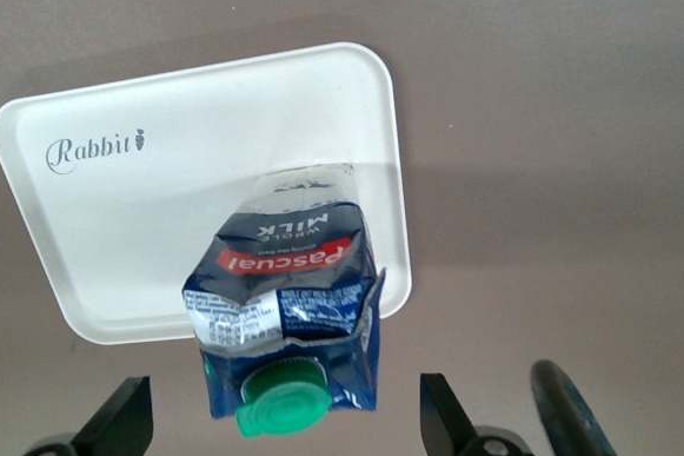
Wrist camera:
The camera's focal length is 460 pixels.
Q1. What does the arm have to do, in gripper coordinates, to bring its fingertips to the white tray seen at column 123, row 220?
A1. Left 0.14 meters, up 0.03 meters, forward 0.20 meters.

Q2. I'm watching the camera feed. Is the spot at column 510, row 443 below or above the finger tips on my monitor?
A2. Below.

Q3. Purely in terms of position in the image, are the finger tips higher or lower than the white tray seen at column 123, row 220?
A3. Lower.

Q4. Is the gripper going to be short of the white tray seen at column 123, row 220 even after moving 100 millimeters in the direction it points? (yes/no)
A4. Yes.

